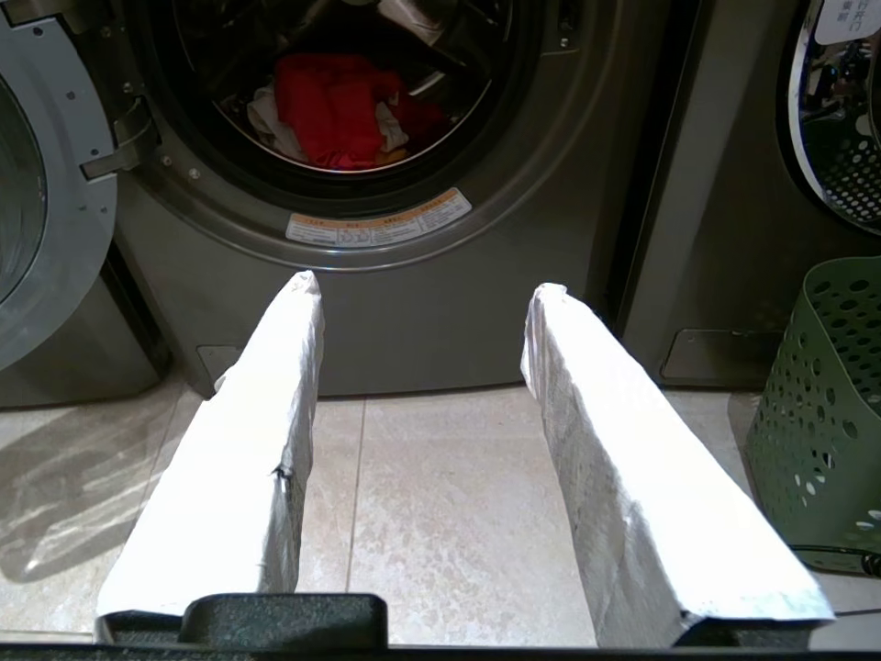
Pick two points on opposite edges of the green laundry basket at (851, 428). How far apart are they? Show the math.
Real span ≈ 36.5 cm
Endpoints: (851, 258), (851, 571)
Span in the image = 571 − 258 = 313 px
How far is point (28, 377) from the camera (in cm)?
99.4
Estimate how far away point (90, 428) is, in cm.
101.0
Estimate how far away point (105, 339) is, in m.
0.948
